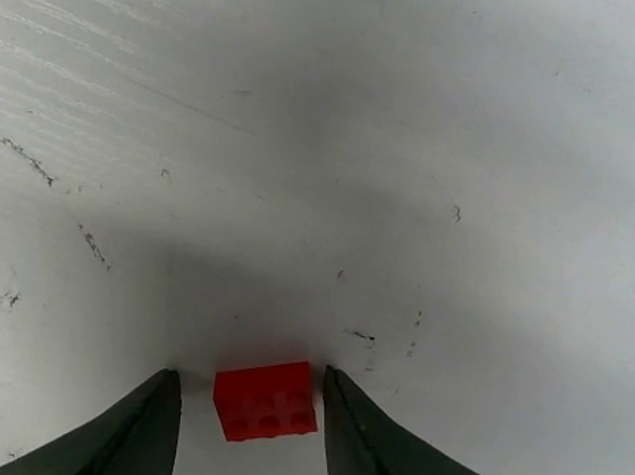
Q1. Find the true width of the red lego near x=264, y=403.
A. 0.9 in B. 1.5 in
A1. A

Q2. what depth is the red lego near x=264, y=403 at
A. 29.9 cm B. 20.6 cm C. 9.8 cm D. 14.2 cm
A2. D

